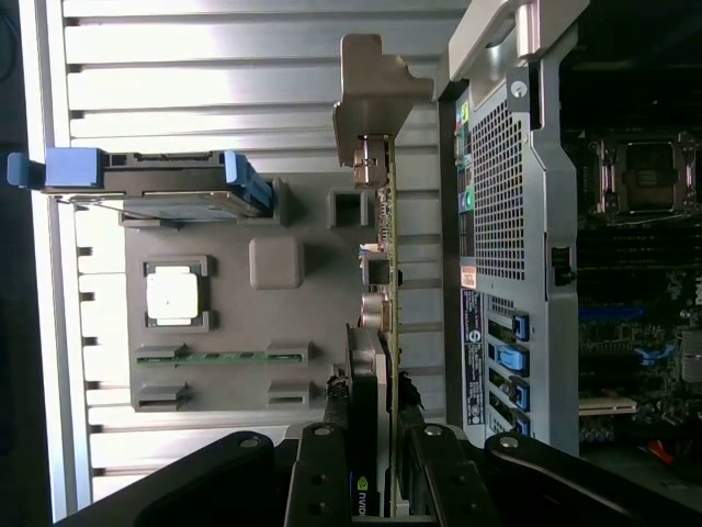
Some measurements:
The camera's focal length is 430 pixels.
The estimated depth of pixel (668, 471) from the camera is 34 cm.
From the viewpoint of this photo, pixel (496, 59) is 26 cm away.
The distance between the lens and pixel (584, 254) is 37 cm.
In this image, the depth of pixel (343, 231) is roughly 38 cm.
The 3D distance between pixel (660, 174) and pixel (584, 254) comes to 10 cm.
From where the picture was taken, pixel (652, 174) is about 37 cm away.
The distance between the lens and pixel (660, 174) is 37 cm.
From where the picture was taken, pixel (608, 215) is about 37 cm away.
